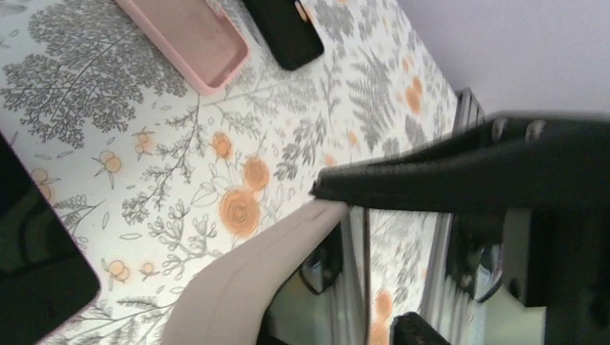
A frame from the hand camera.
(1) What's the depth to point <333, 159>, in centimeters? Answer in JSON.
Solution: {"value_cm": 44.6}
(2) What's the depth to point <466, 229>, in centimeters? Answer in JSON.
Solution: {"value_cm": 60.9}
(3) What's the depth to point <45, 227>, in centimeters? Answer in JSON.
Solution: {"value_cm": 22.6}
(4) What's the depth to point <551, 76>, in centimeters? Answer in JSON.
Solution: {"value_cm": 75.3}
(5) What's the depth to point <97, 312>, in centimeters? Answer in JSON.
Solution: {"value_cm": 24.0}
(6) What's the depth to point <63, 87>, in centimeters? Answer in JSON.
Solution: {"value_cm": 26.1}
